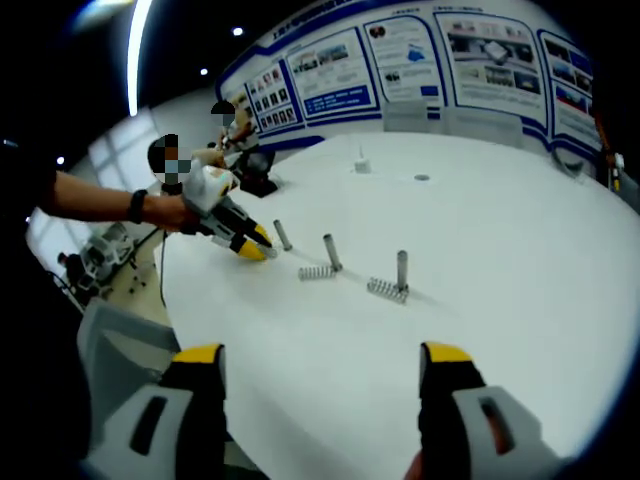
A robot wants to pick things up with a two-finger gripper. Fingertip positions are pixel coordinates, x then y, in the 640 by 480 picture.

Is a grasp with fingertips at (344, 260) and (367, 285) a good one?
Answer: No

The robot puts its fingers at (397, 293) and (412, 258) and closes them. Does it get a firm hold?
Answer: Yes

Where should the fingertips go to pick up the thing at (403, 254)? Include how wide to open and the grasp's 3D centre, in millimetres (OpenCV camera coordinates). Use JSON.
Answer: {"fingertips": [[389, 280], [416, 275]], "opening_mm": 32, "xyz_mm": [89, 34, 222]}

